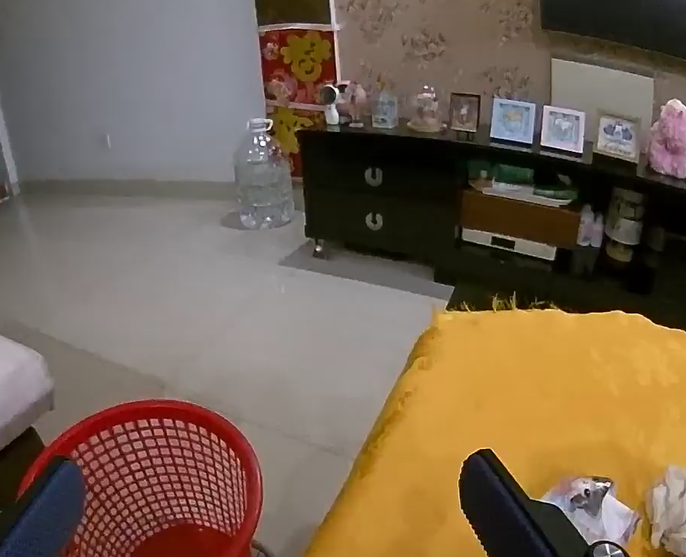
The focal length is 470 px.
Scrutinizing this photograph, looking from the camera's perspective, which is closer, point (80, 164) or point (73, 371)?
point (73, 371)

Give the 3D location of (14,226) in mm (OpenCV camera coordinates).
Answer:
(-1863, -355, 2215)

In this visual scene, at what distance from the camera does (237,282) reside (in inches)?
57.21

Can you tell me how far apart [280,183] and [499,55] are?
3.189ft

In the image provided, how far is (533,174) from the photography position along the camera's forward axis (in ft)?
4.136

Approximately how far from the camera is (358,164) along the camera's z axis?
1353mm

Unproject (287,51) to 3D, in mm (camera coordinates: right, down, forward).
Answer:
(-190, -903, 1694)

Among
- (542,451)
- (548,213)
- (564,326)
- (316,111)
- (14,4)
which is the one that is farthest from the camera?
(14,4)

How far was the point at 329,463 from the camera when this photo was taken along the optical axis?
818 millimetres

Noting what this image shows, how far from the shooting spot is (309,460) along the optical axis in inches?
32.48

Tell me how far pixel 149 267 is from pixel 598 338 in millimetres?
1480

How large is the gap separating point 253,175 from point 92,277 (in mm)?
724

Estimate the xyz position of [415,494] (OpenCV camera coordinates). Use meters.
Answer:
(0.058, 0.158, 0.321)

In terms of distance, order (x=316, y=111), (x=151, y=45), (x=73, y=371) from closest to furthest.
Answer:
(x=73, y=371), (x=316, y=111), (x=151, y=45)

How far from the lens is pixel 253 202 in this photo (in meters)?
1.835

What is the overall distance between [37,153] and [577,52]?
320.9 centimetres

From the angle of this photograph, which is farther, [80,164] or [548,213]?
[80,164]

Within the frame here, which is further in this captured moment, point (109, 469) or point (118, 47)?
point (118, 47)

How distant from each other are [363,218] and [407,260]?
0.222m

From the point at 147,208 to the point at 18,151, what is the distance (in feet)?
5.421

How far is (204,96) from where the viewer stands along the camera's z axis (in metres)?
1.989

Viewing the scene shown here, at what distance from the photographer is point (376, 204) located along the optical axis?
4.555ft

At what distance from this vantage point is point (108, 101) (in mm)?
2233
